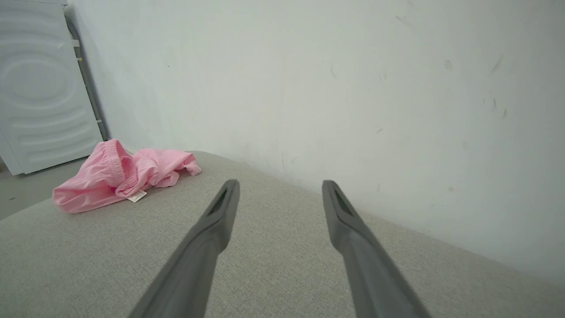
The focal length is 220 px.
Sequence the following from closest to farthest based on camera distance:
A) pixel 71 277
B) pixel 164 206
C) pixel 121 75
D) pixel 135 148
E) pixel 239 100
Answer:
1. pixel 71 277
2. pixel 164 206
3. pixel 239 100
4. pixel 121 75
5. pixel 135 148

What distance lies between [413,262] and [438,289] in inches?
1.66

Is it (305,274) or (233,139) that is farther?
(233,139)

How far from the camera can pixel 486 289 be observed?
0.845 ft

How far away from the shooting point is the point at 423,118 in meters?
0.38

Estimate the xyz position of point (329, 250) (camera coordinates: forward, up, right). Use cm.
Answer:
(29.7, -12.7, 6.7)

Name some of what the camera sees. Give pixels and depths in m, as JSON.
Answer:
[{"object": "shorts", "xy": [119, 174], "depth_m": 0.380}]

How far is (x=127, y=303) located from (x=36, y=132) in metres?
1.46

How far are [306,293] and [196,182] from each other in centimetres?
30.2

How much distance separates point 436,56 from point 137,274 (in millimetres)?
523

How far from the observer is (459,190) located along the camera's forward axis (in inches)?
15.25

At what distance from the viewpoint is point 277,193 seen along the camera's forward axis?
1.403ft

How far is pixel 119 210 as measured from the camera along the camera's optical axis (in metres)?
0.36

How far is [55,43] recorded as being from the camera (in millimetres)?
1058

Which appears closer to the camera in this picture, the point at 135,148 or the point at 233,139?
the point at 233,139

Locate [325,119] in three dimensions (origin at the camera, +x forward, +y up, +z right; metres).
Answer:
(0.500, 0.086, 0.103)

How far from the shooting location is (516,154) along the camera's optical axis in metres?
0.32

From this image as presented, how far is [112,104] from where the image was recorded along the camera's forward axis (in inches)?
49.63
